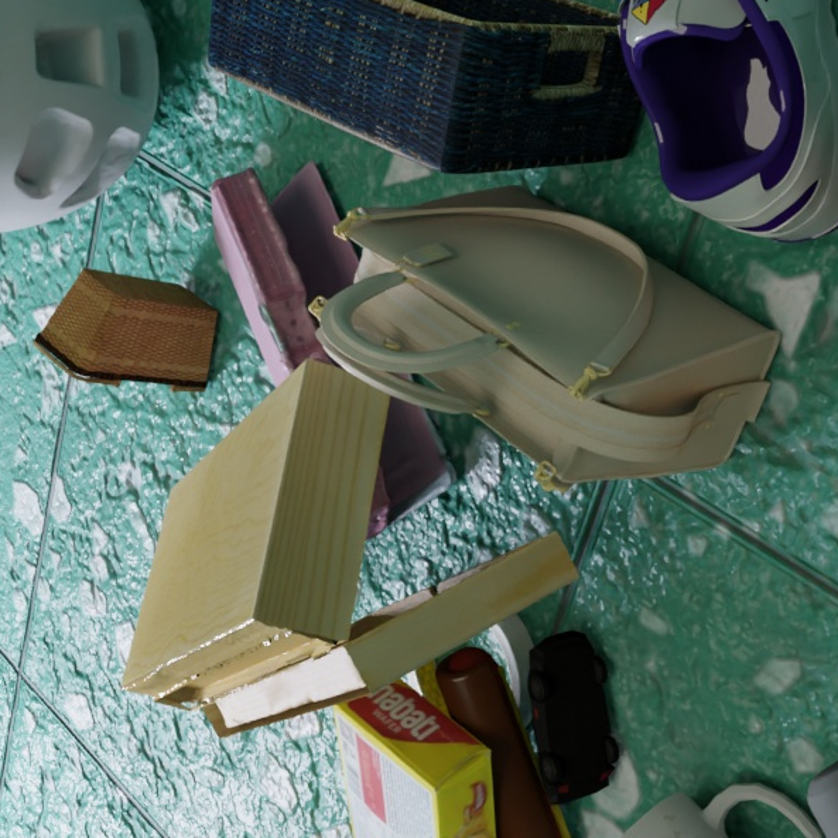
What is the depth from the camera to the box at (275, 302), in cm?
81.1
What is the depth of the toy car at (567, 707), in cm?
71.2
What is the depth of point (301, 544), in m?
0.600
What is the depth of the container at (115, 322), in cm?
89.0
